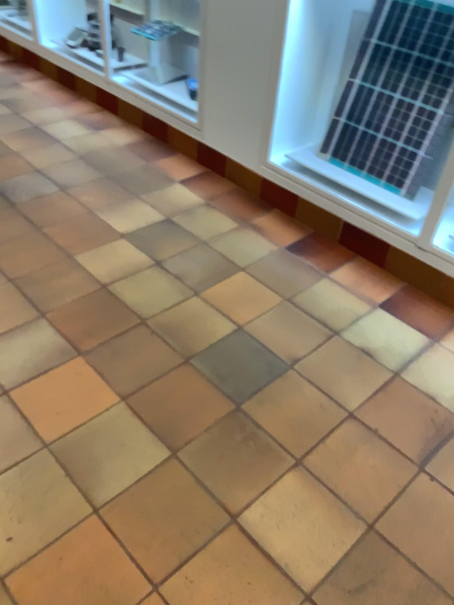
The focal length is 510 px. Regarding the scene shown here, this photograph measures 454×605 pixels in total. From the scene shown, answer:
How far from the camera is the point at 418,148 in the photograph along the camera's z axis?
2088mm

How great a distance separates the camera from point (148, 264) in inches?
82.4

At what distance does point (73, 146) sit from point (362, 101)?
1590 millimetres

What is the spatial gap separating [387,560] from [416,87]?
175 cm

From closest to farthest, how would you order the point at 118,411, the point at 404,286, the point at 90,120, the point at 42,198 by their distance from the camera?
the point at 118,411
the point at 404,286
the point at 42,198
the point at 90,120

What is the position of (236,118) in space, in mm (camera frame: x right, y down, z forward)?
(51, -868, 2482)

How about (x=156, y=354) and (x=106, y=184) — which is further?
(x=106, y=184)

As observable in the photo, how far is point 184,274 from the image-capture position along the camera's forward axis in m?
2.07

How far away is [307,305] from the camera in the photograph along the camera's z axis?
6.47 feet

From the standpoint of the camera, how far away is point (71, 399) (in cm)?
155

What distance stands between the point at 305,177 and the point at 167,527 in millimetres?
1641

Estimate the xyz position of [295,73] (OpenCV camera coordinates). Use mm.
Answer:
(322, -1034, 2361)

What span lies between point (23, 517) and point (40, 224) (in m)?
1.35

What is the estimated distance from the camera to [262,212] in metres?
2.49

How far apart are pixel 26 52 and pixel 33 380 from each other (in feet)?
10.9

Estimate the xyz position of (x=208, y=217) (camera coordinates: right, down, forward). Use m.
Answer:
(-0.09, -0.37, 2.42)

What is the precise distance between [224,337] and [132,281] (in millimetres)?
463

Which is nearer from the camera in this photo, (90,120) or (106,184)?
(106,184)

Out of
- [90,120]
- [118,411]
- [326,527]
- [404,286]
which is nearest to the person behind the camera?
[326,527]

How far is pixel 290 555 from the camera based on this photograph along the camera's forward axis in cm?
124

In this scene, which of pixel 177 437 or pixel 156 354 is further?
pixel 156 354

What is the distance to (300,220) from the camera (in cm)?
241

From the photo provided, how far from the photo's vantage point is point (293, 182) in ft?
7.78
